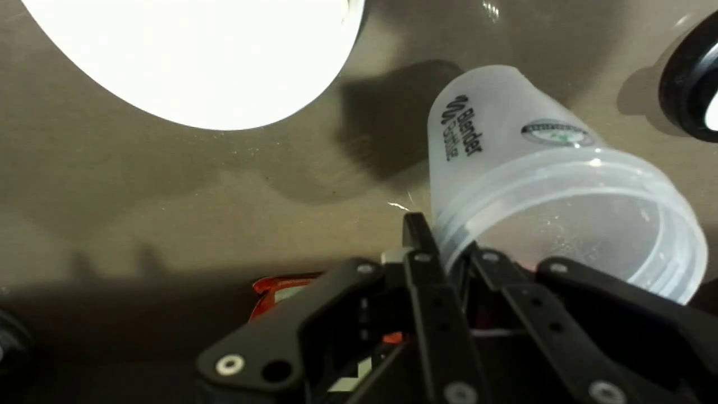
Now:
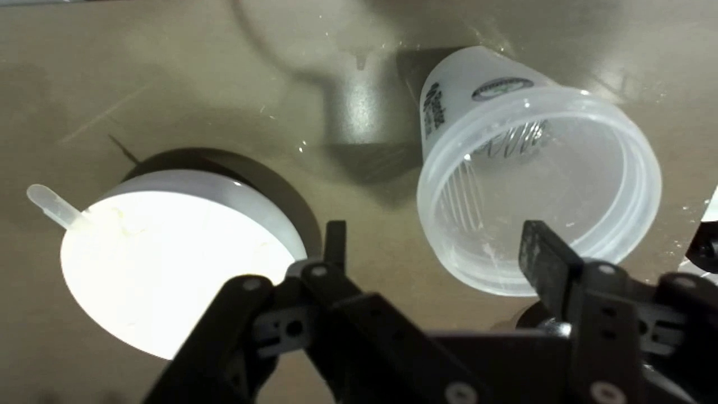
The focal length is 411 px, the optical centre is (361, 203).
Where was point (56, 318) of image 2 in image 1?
[60, 139]
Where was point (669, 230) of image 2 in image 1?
out of view
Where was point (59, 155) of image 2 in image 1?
out of view
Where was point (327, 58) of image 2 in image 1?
out of view
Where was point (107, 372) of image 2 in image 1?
[137, 217]
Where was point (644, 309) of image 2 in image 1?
on the gripper
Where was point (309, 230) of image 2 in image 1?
out of view
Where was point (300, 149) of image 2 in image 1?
out of view
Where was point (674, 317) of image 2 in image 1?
on the gripper
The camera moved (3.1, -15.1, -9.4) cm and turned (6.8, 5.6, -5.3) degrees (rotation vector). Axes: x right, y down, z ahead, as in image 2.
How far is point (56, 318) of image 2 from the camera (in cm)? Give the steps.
Same point in image 1: (60, 139)
Lens distortion: small
Corrected for the turn = (60, 139) rotated by (-6.8, -5.6, 5.3) degrees = (5, 154)
Disparity in y = 154 - 318 = -164 px
Pixels from centre = 154 - 203 = -49 px
Depth = (focal length * move down - pixels from centre * move ahead) / disparity = (411 * (-15.1) - (-49) * (-9.4)) / (-164) = (-6206.1 - 460.6) / (-164) = -6666.7 / (-164) = 40.7 cm
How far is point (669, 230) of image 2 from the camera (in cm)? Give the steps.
Same point in image 1: out of view, so can't triangulate
Estimated depth: about 32.3 cm
